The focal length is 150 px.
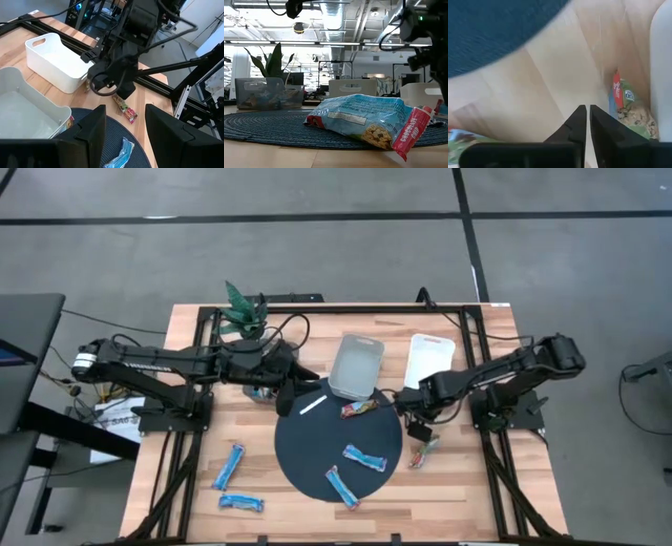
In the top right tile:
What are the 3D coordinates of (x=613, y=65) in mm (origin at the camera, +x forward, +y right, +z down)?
(128, 47, -16)

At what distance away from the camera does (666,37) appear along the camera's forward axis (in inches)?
4.52

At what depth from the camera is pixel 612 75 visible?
131mm

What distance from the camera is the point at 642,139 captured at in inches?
2.27

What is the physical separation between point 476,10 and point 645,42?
13.5cm

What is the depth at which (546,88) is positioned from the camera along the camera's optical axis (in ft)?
0.46

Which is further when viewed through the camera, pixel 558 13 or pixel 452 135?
pixel 452 135

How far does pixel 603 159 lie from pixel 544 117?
0.276 ft

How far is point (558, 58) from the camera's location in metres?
0.13

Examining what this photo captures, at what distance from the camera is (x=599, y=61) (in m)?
0.13

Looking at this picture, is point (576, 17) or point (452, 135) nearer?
point (576, 17)

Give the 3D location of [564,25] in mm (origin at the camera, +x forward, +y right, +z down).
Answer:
(121, 4, -46)

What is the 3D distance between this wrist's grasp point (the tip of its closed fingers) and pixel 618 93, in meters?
0.04

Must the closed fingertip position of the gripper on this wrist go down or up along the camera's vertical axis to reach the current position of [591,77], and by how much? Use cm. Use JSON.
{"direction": "up", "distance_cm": 2.5}

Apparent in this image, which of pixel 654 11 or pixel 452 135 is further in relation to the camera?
pixel 452 135

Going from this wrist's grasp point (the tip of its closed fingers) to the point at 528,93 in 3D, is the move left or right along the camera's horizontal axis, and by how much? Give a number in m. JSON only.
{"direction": "left", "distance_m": 0.049}

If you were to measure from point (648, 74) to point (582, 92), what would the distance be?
0.200 ft

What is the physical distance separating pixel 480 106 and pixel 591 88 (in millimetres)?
105

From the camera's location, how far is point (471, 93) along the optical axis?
0.473ft

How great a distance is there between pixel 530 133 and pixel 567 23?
10.9 centimetres

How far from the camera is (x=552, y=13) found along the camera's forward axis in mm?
117

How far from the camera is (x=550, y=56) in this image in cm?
12.9

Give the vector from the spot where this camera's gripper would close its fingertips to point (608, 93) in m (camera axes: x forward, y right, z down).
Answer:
(0.029, 0.025, -0.010)

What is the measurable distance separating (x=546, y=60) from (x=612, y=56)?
2.21 inches

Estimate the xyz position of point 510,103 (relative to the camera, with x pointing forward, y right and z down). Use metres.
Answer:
(0.145, -0.046, 0.018)
